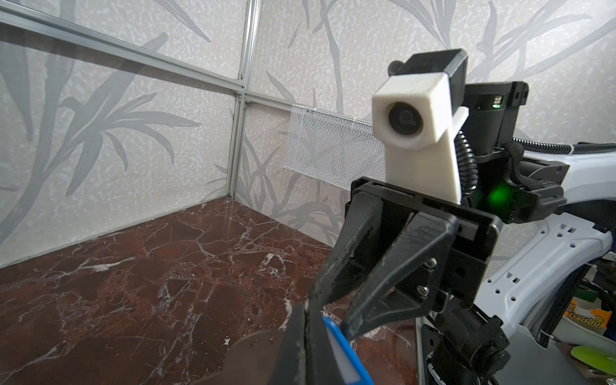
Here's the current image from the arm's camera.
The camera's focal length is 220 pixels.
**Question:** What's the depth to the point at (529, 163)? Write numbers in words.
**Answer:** twenty-one centimetres

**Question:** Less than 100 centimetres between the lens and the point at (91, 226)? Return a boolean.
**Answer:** true

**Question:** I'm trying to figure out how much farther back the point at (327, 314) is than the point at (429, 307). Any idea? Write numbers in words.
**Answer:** thirty-one centimetres

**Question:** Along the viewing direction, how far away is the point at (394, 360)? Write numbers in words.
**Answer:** forty centimetres

